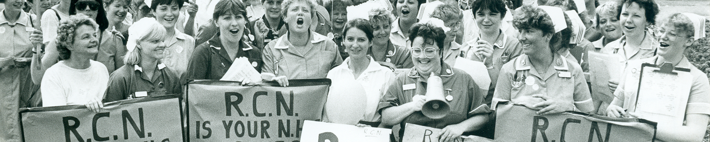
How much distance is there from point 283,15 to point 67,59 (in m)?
2.25

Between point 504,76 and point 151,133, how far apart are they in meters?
3.15

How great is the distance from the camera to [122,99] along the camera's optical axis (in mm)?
6234

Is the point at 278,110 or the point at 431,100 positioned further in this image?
the point at 278,110

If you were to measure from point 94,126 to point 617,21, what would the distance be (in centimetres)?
567

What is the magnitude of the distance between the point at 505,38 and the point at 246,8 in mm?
2837

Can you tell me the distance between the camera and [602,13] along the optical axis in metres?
8.17

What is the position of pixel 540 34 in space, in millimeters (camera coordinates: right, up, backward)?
(1581, 310, -6055)

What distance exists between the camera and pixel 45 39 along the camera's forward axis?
25.4ft

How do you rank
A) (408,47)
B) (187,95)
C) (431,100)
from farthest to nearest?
(408,47)
(187,95)
(431,100)

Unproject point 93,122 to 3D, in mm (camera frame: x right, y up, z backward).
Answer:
(-2245, -444, -6094)

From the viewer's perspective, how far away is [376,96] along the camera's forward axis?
6.49 m

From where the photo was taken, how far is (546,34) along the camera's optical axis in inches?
239

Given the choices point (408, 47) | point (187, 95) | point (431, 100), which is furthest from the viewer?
point (408, 47)

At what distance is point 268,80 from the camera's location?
21.6 feet

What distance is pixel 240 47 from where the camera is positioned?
7.27 meters

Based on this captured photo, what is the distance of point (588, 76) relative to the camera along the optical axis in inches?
278

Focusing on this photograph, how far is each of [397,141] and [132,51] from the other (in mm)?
2527

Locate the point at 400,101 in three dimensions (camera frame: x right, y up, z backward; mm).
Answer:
(389, -256, -6043)

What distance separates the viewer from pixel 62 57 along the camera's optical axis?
631 centimetres

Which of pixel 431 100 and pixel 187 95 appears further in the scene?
pixel 187 95

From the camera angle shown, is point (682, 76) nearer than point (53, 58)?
Yes

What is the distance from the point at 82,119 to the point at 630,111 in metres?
4.69
